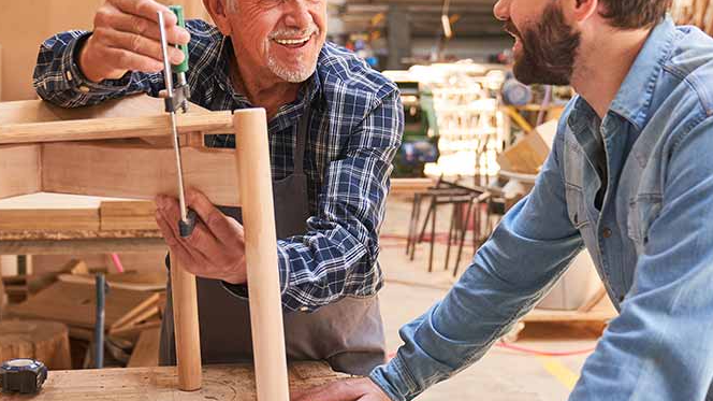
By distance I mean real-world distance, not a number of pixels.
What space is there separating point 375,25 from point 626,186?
1396 centimetres

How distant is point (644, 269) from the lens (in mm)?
1355

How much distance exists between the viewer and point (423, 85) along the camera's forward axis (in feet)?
36.9

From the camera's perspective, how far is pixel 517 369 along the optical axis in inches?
231

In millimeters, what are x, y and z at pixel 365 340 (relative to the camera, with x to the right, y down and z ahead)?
(18, 279, 2290)

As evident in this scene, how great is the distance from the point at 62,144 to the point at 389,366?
67 cm

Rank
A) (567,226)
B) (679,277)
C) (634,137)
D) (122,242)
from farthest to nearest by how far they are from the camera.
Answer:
(122,242), (567,226), (634,137), (679,277)

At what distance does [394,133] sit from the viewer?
7.31 feet

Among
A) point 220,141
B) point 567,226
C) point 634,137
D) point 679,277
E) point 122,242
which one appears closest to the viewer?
point 679,277

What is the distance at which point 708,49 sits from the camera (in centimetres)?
158

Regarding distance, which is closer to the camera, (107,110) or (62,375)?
(107,110)

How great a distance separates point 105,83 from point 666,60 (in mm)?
954

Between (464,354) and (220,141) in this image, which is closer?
(464,354)

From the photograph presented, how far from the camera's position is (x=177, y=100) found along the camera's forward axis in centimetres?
153

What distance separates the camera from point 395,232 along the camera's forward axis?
10515 mm

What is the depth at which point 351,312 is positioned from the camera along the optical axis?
2267 mm

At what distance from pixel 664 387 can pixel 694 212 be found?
8.2 inches

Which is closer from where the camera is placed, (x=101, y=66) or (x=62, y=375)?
(x=101, y=66)

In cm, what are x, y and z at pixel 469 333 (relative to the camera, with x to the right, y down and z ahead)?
(19, 23, 194)

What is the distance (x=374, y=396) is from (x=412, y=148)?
8.18 m

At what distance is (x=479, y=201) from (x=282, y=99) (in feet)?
17.2

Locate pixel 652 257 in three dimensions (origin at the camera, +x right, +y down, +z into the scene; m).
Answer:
(0.35, 0.07, 1.35)

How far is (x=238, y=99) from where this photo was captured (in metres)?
2.30
